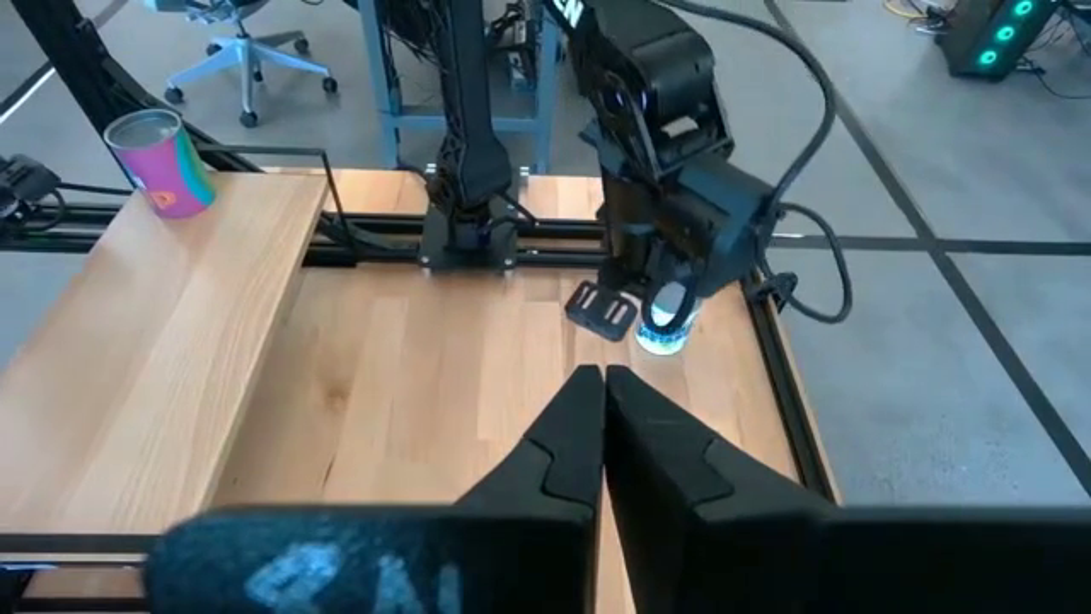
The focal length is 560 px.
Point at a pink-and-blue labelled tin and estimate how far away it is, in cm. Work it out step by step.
Location: (145, 137)
Edge pixels: (134, 113), (185, 215)
Size in pixels = √((185 − 134)² + (215 − 113)²) = 114 px
Physical size ≈ 10.5 cm
Distance from the camera = focal length × physical size / size in pixels = 560 × 10.5 / 114 = 51.6 cm
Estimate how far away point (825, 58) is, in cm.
299.9
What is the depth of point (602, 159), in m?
0.41
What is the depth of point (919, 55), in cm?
308.5
